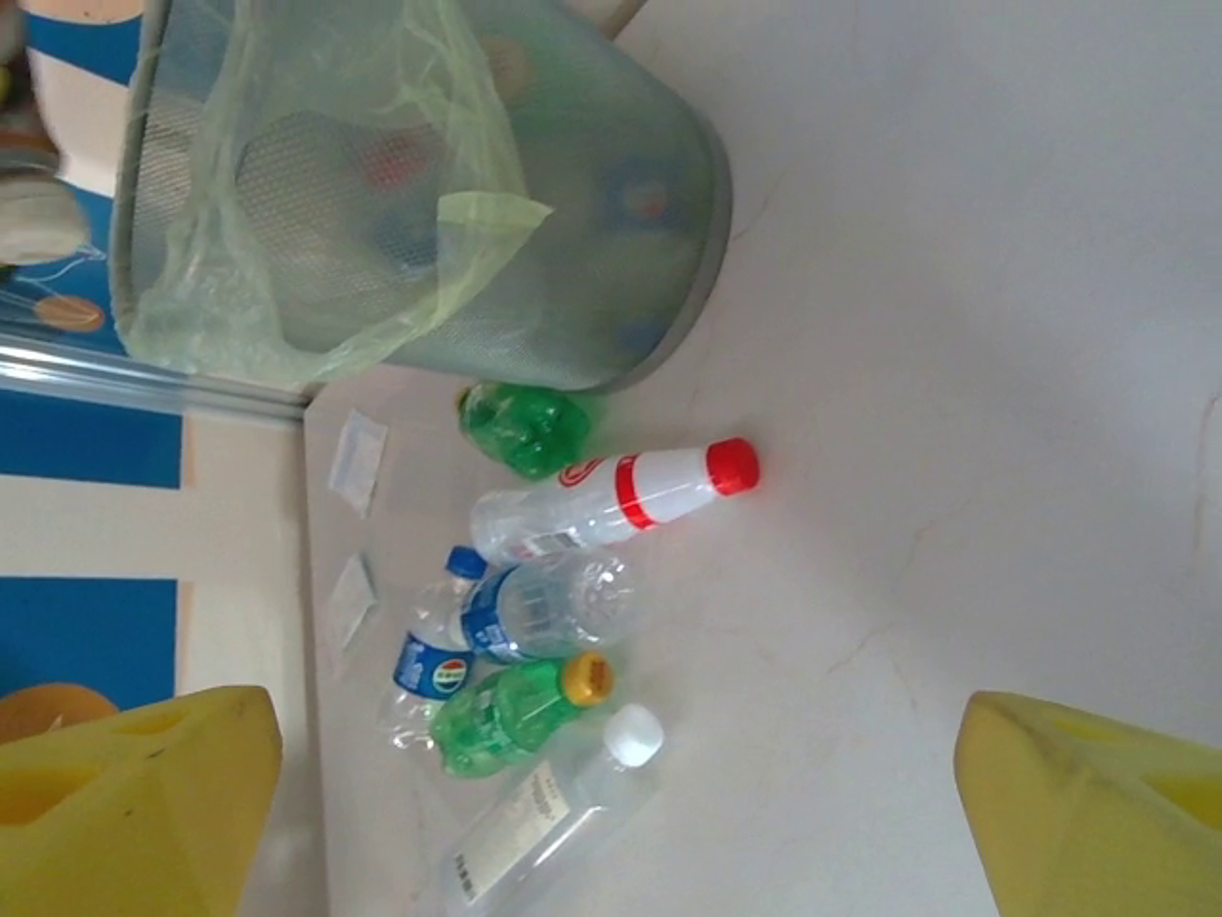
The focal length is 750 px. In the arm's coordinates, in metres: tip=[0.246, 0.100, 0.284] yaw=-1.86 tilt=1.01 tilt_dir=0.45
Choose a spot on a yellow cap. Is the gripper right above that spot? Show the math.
Yellow cap: pixel (587, 679)
Where the gripper would land: (1158, 660)
Offset right in the image ≈ -0.276 m
Offset up in the image ≈ -0.022 m
Image right, in the arm's axes = (cos(yaw), sin(yaw)) = (cos(-1.86), sin(-1.86)) = (-0.285, -0.958)
Image up, in the arm's axes = (-sin(yaw), cos(yaw)) = (0.958, -0.285)
Move = offset right × image right + offset up × image up = -0.276 × (-0.285, -0.958) + (-0.022) × (0.958, -0.285) = (0.058, 0.271) m
New position = tip + move = (0.246, 0.100) + (0.058, 0.271) = (0.304, 0.371) m
Distance to move = √(0.058² + 0.271²) = 0.277 m
Lined up (within 0.02 m)? 0.277 ≥ 0.02, so no
